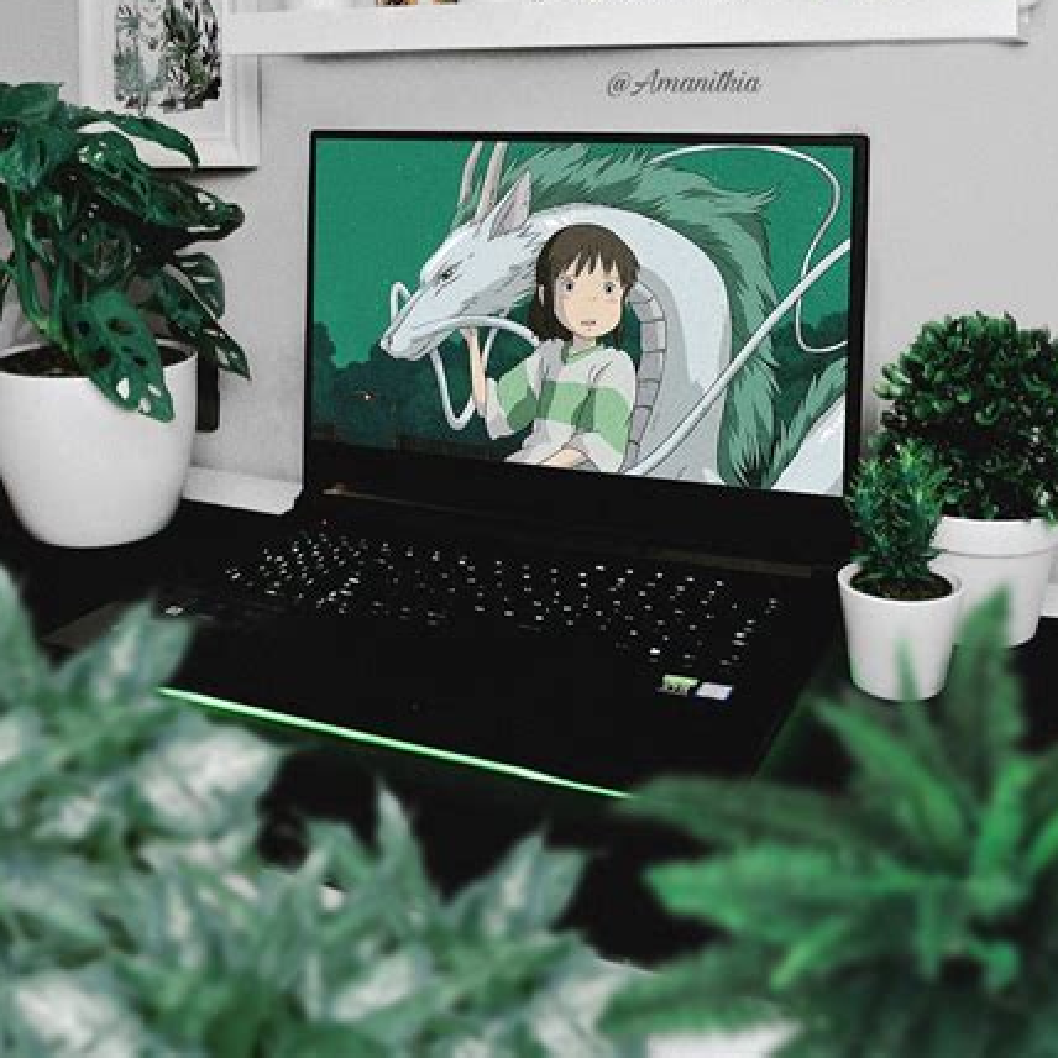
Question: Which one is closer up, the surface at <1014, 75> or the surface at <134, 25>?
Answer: The surface at <1014, 75> is in front.

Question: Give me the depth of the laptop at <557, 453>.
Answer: Roughly 1.44 meters from the viewpoint.

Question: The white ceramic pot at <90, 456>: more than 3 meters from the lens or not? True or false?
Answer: False.

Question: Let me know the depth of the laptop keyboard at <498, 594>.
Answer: 1.30 meters.

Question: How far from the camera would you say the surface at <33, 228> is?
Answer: Approximately 1.48 meters.

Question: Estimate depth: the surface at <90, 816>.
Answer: 0.73 meters, roughly.

